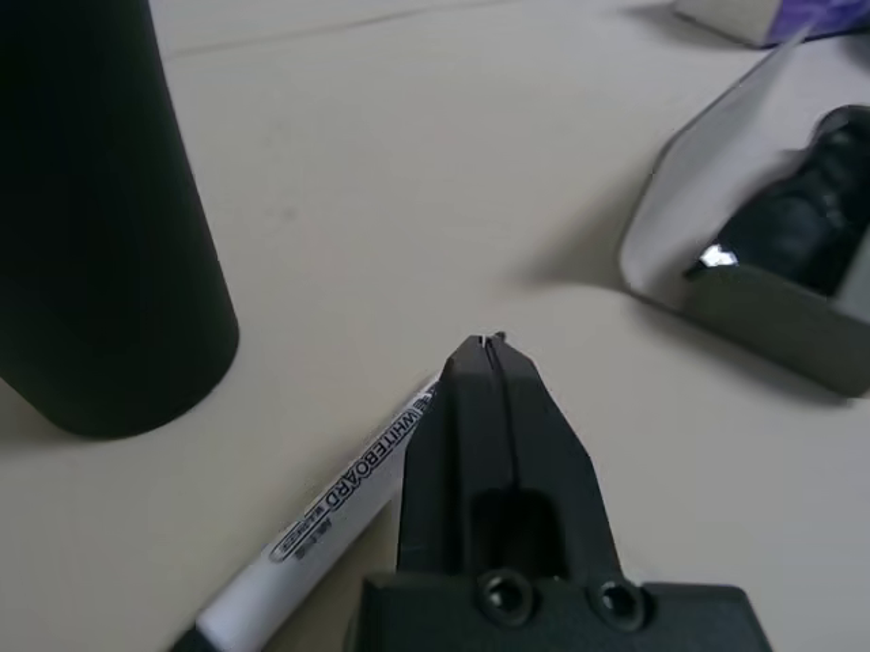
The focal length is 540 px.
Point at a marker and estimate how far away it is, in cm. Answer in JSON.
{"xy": [239, 621], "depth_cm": 11.1}
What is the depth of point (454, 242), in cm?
21.3
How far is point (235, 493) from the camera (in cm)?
14.7
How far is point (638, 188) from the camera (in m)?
0.231
